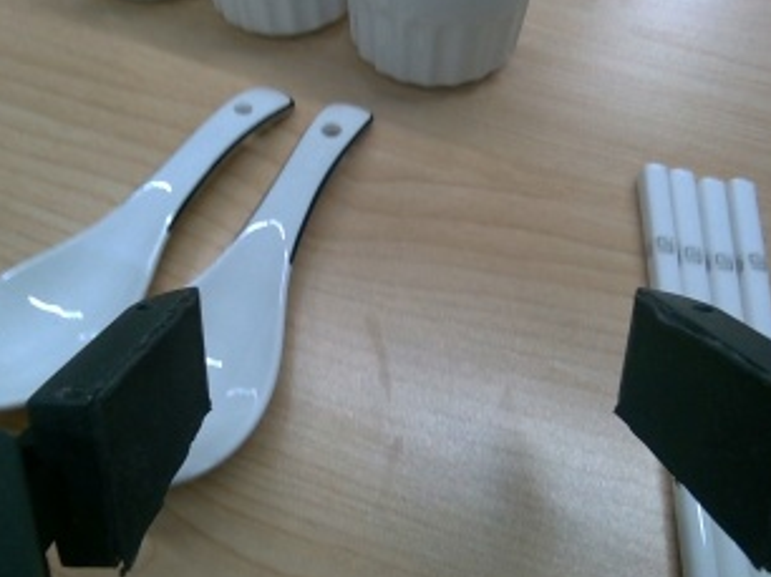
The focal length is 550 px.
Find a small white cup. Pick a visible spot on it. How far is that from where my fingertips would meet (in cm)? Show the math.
Where the fingertips would meet: pixel (407, 327), depth ≈ 11.2 cm
Small white cup: pixel (434, 31), depth ≈ 17.0 cm
Forward = object depth − fingertip depth = 17.0 − 11.2 = 5.8 cm
Right of the fingertips ≈ 1.3 cm
Down from the fingertips ≈ -8.8 cm
Total distance = √(forward² + right² + down²) = √(5.8² + 1.3² + (-8.8)²) = 10.6 cm
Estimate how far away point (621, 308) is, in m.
0.152
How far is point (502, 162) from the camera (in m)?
0.178
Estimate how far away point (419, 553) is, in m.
0.123
